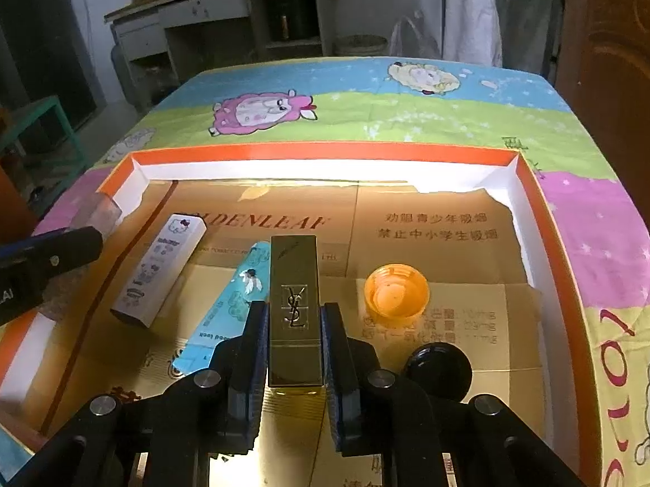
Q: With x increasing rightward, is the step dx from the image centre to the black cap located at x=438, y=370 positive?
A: Yes.
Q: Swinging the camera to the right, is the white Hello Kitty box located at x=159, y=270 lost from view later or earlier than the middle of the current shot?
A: Earlier.
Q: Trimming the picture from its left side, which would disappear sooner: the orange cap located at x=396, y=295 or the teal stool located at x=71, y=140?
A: The teal stool.
